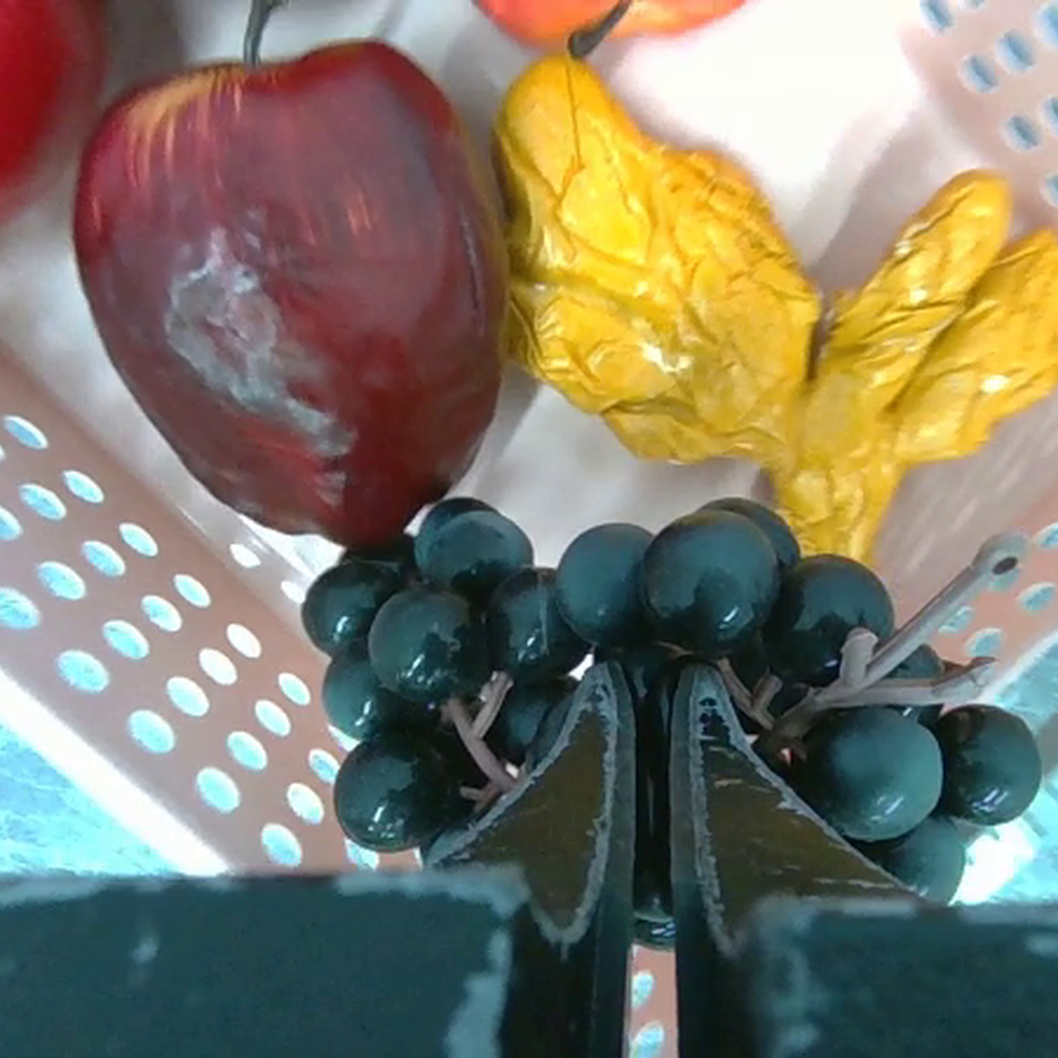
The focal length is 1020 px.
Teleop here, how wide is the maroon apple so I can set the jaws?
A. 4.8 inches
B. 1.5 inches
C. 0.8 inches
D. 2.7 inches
D
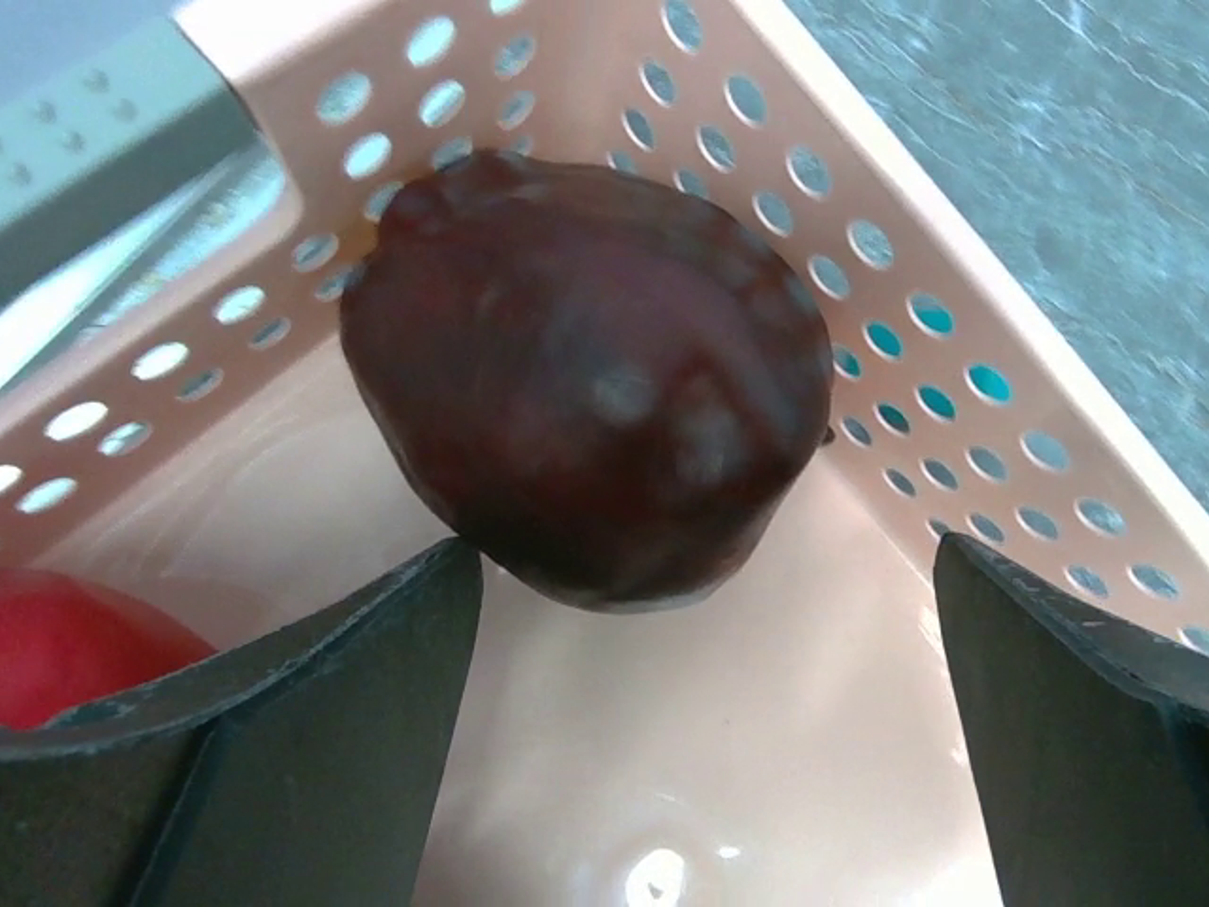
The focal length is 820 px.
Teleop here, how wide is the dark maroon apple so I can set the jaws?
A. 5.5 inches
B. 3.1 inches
B
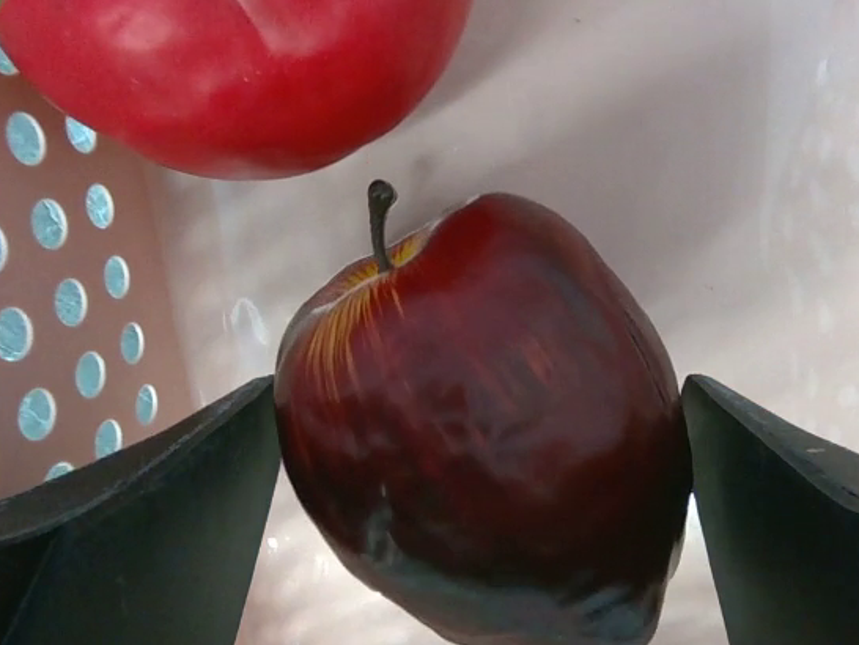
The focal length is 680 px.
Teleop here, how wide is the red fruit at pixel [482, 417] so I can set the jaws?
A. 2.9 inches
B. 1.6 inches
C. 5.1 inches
A
